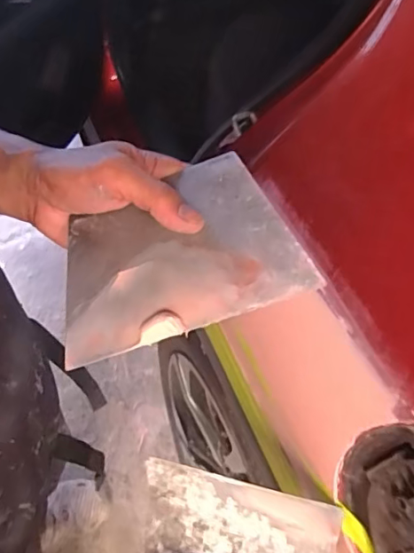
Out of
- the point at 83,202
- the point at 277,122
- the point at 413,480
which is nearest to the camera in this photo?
the point at 83,202

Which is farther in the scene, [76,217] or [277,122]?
[277,122]

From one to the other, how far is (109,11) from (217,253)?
147.4 cm

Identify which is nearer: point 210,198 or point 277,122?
point 210,198

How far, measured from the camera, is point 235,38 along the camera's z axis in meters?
1.52

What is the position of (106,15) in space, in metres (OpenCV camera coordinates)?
(-0.314, -0.823, 1.486)

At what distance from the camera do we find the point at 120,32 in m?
1.53

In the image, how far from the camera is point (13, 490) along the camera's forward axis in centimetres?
35.0

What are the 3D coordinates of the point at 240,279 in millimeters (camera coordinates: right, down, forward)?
(16, -1, 284)

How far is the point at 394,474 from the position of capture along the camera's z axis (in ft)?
1.26

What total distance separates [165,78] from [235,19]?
0.29 meters

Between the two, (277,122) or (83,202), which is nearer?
(83,202)

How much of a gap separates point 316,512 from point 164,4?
1.48 m

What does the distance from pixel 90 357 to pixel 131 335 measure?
1.05 inches

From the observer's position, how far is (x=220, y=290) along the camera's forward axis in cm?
28.4

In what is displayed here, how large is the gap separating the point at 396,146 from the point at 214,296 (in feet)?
1.54

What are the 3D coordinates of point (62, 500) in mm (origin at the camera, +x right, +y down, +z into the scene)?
(-327, 486, 1162)

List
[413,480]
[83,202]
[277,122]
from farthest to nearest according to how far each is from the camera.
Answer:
[277,122], [413,480], [83,202]

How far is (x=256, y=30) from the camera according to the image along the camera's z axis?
58.14 inches

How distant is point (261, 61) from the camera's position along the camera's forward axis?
155.5cm

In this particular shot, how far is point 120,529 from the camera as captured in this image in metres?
1.25

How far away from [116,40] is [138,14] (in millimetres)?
108

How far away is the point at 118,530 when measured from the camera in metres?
1.25
